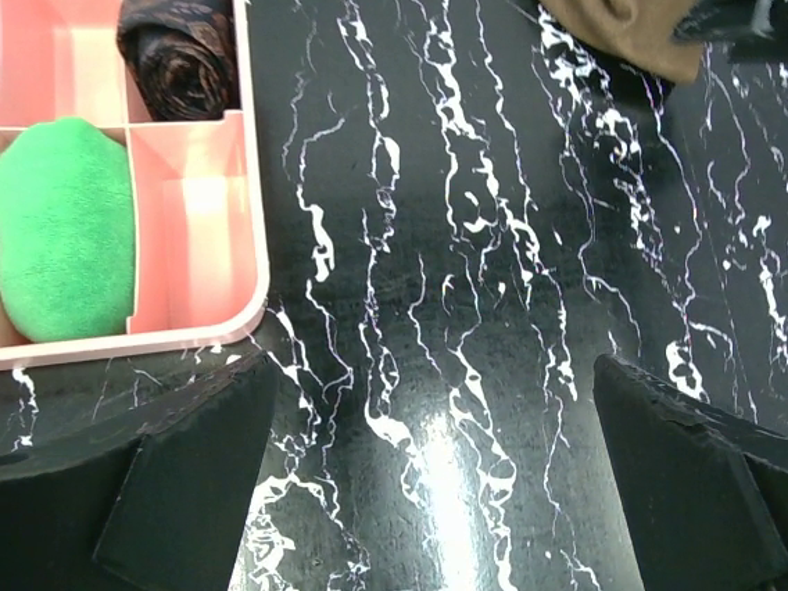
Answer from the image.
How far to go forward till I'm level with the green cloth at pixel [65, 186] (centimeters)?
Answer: 11.8
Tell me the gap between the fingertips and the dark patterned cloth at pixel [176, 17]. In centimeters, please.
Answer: 24.6
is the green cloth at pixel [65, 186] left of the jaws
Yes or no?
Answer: Yes
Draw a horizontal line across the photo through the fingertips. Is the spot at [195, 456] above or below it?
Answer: Below
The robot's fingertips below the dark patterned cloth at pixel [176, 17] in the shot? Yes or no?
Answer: Yes
